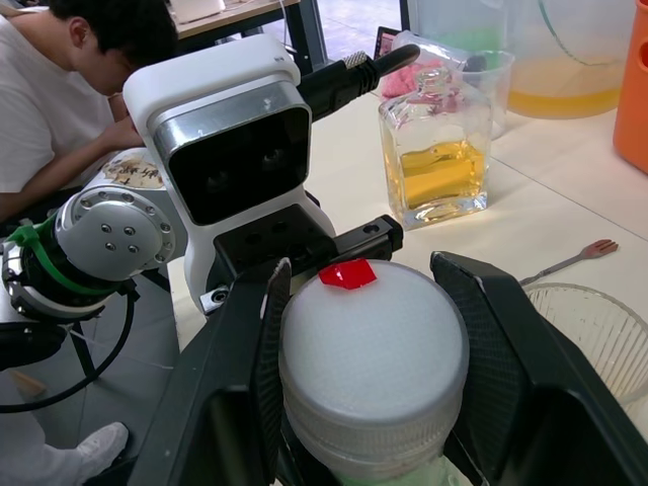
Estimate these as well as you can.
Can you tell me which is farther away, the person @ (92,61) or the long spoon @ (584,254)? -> person
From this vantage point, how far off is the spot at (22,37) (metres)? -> 0.795
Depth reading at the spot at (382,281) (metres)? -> 0.087
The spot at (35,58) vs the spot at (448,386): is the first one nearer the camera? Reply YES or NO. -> NO.
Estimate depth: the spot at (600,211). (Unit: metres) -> 0.373
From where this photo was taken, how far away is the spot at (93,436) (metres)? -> 1.003
